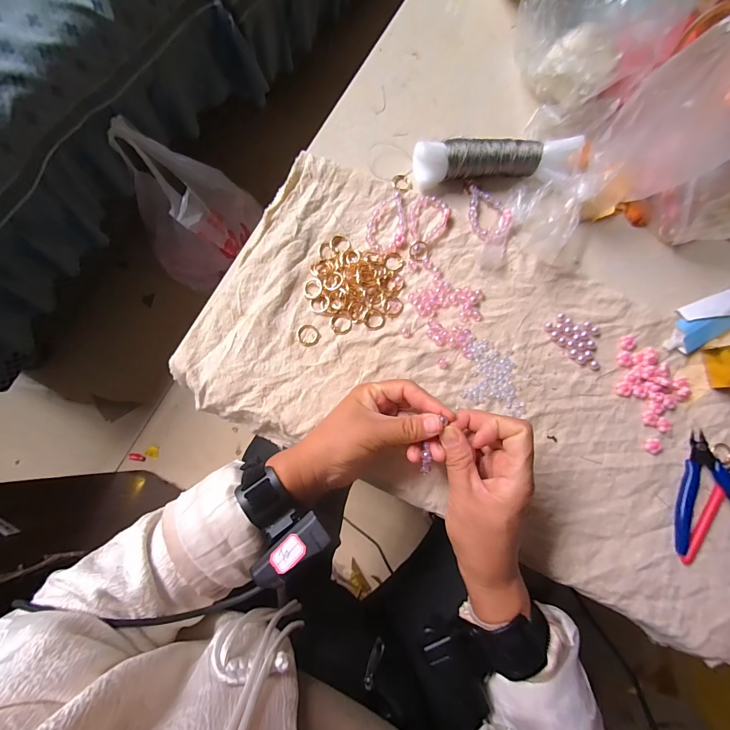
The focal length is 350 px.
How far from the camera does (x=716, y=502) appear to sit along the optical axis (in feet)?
1.157

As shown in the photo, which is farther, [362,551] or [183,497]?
[362,551]

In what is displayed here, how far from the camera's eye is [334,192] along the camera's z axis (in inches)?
15.71

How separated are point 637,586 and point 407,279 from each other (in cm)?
37.8

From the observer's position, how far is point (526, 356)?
0.375 metres

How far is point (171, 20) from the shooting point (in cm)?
65.3

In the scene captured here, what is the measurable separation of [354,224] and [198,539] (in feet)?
1.122

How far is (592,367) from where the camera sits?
377 mm

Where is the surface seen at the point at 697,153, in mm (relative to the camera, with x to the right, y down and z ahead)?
(321, -205, 337)

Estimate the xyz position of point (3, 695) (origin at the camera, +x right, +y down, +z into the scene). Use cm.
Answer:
(-18.7, 17.1, 18.0)

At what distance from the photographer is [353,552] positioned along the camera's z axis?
0.827 metres

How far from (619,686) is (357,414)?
1035mm

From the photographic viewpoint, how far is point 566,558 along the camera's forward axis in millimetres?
343

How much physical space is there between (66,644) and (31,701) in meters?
0.029

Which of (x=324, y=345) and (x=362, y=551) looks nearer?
(x=324, y=345)

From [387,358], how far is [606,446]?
24.4cm

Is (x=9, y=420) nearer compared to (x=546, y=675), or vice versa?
(x=546, y=675)

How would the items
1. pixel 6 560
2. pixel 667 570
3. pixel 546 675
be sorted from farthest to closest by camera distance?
pixel 6 560 → pixel 667 570 → pixel 546 675

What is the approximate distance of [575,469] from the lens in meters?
0.357

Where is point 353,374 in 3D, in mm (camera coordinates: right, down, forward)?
(-12, 10, 367)

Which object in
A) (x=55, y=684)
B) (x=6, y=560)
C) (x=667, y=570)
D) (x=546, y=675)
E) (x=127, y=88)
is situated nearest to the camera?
(x=55, y=684)

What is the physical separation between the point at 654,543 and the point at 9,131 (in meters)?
1.014

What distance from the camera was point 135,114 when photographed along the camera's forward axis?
27.34 inches
